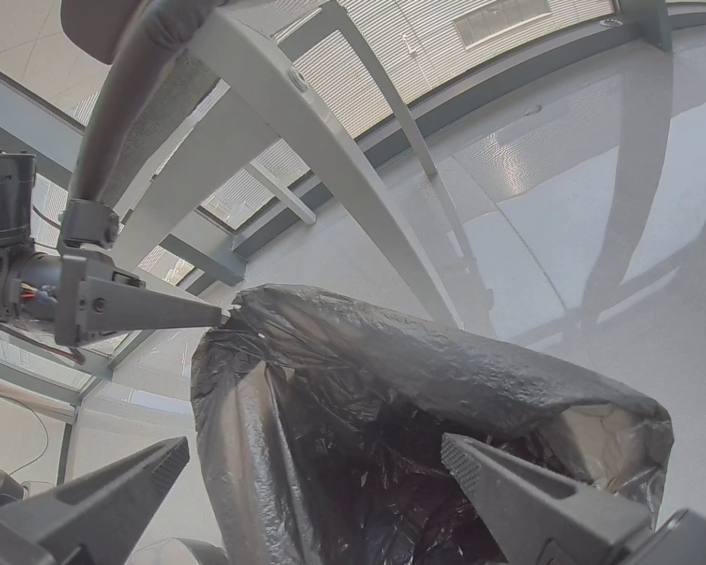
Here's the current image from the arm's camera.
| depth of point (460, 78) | 57.9 cm |
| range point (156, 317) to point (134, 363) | 146.5 cm |
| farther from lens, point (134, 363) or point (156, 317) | point (134, 363) |
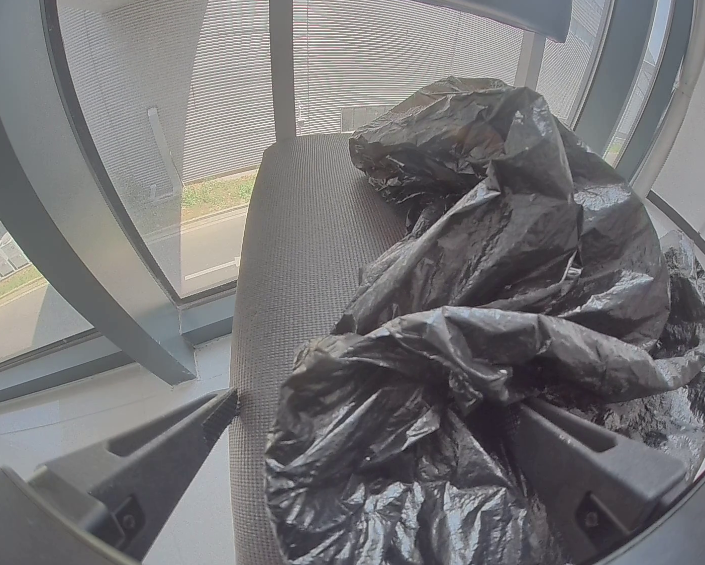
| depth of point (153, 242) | 41.0 cm |
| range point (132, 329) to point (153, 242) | 17.7 cm |
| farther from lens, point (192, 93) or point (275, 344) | point (192, 93) |
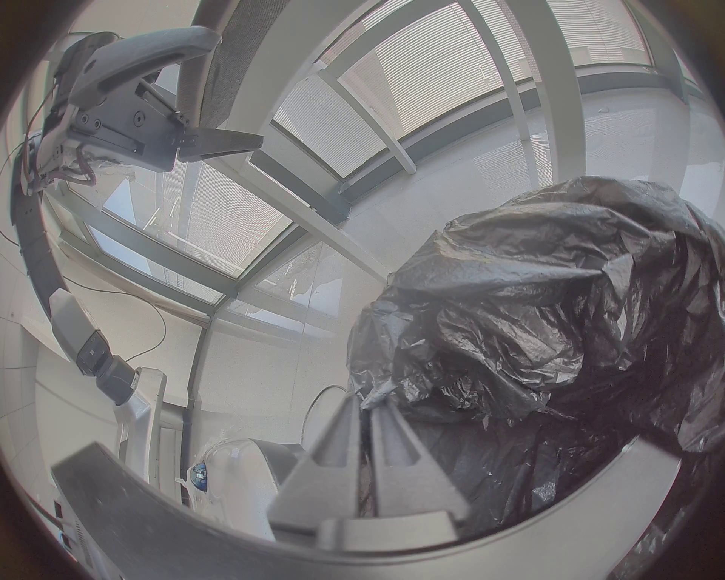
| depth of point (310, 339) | 55.8 cm |
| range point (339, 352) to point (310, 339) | 14.2 cm |
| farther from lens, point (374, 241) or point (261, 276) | point (261, 276) |
